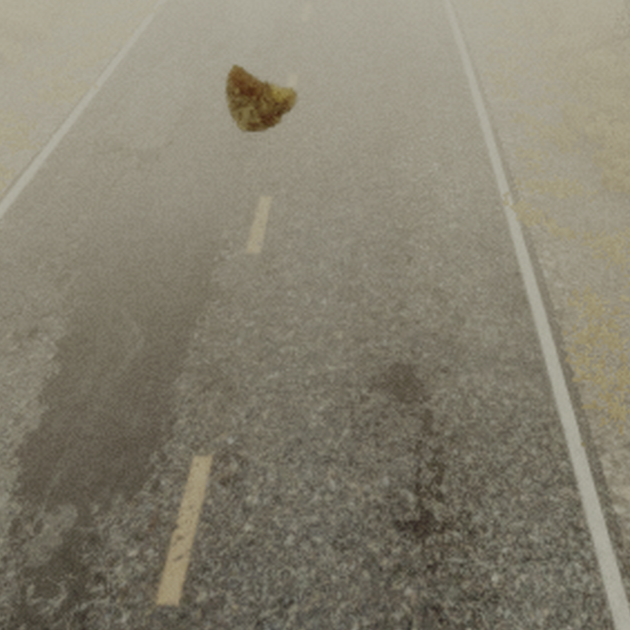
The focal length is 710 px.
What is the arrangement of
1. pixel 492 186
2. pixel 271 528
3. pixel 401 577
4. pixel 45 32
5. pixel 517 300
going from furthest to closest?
pixel 45 32 > pixel 492 186 > pixel 517 300 > pixel 271 528 > pixel 401 577

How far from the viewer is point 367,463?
677 centimetres

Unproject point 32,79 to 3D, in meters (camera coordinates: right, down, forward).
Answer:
(-5.29, -4.55, 15.47)

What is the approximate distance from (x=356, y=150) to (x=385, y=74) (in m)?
3.63

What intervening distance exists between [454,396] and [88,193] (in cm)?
660

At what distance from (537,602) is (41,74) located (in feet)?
46.3

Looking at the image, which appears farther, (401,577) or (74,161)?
(74,161)

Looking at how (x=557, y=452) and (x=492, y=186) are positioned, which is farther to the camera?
(x=492, y=186)

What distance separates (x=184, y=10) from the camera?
1852cm

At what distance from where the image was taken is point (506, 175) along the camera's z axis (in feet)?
37.8

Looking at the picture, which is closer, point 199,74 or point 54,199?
point 54,199

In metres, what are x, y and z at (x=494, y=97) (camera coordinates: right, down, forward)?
(3.75, -4.46, 14.41)

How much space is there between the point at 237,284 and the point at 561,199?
5.45 metres

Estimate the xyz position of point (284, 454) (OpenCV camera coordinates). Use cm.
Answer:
(-24, 134, 693)

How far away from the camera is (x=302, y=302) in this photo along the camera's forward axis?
28.9 feet

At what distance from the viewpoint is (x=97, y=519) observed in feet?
21.5

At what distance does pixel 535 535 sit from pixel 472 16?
16.3 m

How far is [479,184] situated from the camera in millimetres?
11205

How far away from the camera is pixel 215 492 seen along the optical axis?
21.8 ft

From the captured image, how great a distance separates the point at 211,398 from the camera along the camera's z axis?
24.9 feet

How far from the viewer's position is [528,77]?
15372mm

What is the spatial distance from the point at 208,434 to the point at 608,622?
4.04 meters

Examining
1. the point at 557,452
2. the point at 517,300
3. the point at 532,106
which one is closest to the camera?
the point at 557,452
